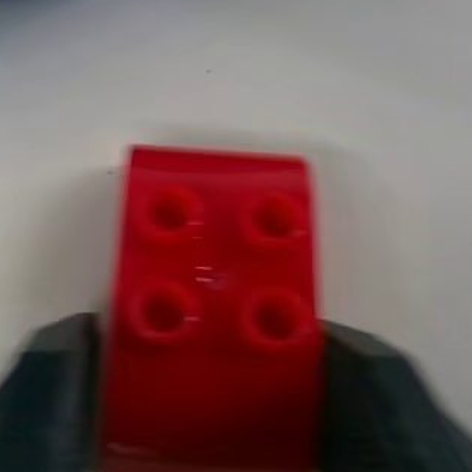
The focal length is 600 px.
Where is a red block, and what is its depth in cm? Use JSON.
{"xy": [213, 350], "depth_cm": 8.7}
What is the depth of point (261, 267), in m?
0.089
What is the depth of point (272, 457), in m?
0.086
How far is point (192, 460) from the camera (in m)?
0.087
